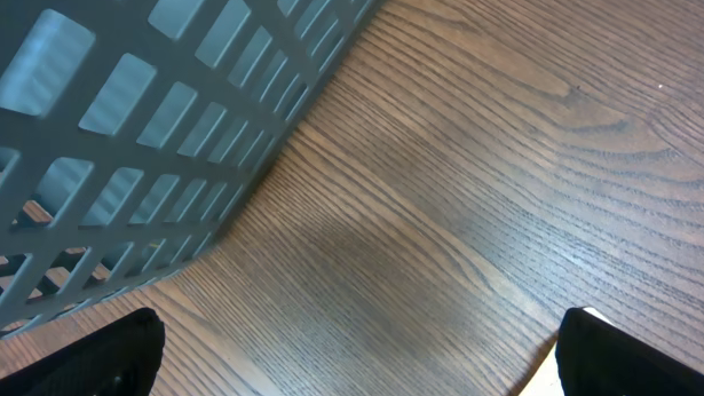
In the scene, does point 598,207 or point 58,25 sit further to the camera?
point 58,25

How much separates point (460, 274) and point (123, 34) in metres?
0.22

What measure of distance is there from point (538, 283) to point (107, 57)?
0.25 metres

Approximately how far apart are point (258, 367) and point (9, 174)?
21.5 cm

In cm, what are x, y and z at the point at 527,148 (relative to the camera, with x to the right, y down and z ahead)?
(11.5, -3.3, 24.2)

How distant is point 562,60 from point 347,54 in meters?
0.15

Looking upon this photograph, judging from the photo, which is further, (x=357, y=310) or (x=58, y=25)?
(x=58, y=25)

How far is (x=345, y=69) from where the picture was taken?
0.900ft

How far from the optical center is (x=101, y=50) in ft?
0.32

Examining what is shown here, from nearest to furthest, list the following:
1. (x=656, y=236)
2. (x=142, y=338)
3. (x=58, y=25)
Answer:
(x=142, y=338)
(x=656, y=236)
(x=58, y=25)

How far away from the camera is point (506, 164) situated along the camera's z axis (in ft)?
0.80

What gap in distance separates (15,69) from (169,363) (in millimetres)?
260

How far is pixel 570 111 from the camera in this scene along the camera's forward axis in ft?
0.78

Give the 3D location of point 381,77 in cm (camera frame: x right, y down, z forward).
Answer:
(2.1, -8.7, 26.8)

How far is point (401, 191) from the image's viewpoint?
0.26 metres

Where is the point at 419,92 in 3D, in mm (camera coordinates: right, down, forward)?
(47, -74, 261)

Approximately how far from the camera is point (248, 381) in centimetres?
26.8

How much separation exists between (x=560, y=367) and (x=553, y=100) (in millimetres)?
203

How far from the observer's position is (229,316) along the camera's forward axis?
275 mm

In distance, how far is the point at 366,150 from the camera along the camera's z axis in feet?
0.87

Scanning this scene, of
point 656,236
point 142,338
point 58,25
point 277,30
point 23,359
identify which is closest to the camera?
point 142,338

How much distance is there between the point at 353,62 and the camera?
0.27 metres

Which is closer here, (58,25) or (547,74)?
(547,74)
